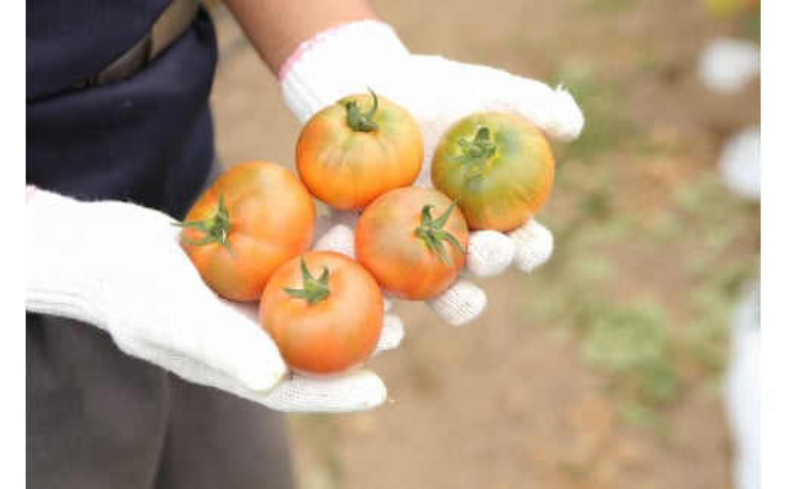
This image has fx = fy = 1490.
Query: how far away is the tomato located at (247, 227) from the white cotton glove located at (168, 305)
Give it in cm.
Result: 6.7
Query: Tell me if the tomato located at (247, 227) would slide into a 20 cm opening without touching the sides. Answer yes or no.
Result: Yes
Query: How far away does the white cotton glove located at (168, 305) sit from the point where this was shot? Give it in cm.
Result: 71.2
